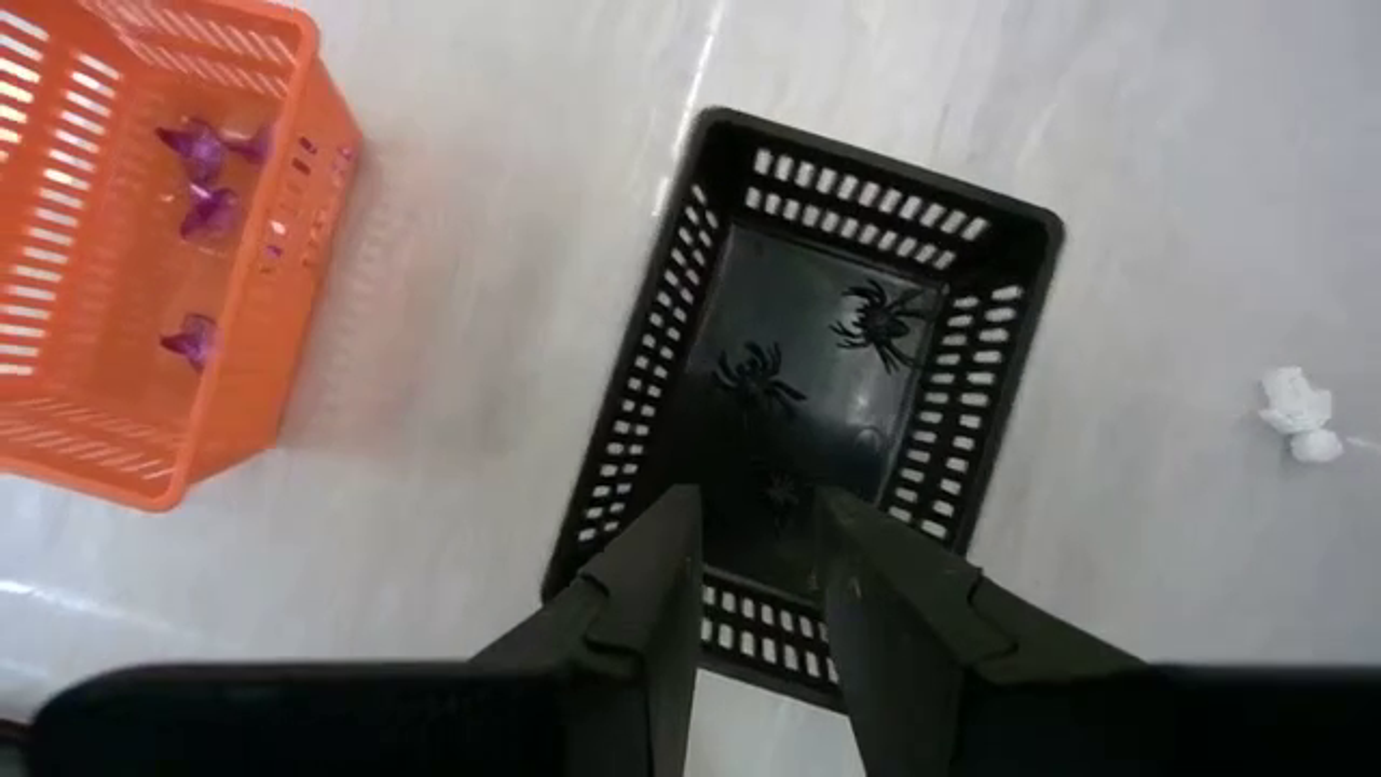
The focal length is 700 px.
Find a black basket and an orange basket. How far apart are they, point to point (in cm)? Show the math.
Black basket: pixel (831, 326), depth ≈ 25.1 cm
Orange basket: pixel (126, 424), depth ≈ 24.6 cm
Offset in the image plane ≈ 25.4 cm
Depth offset = 25.1 − 24.6 = 0.5 cm
Total distance = √(offset in the image plane² + depth offset²) = √(25.4² + 0.5²) = 25.4 cm
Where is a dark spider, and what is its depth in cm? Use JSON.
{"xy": [874, 326], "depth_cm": 25.0}
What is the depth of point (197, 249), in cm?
25.6
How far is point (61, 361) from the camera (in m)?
0.254
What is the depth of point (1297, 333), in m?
0.250
